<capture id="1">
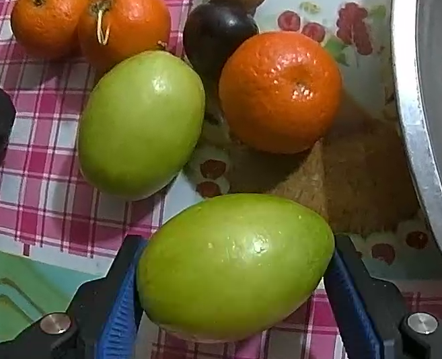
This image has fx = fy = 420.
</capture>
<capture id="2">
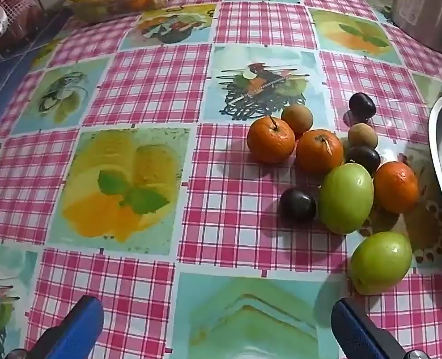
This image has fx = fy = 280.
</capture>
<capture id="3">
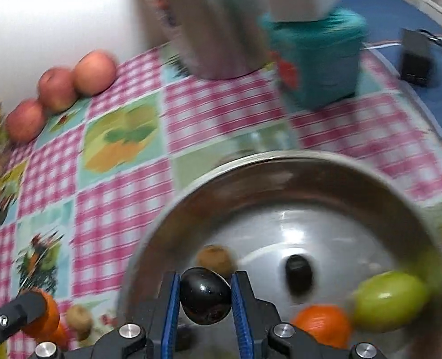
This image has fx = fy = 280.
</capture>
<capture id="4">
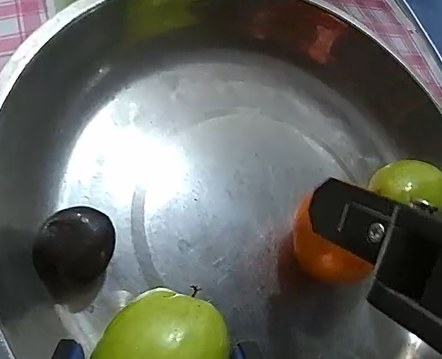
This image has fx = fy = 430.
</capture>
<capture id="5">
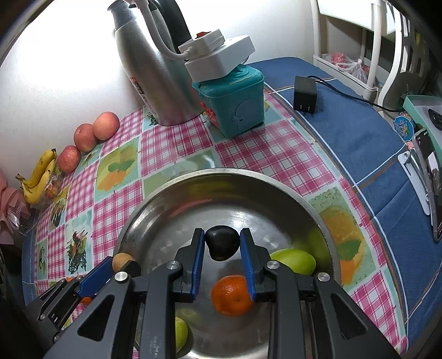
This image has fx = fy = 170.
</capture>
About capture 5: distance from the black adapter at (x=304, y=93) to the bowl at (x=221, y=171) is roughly 18 cm
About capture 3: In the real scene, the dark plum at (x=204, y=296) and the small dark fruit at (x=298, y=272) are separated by 8 cm, point to point.
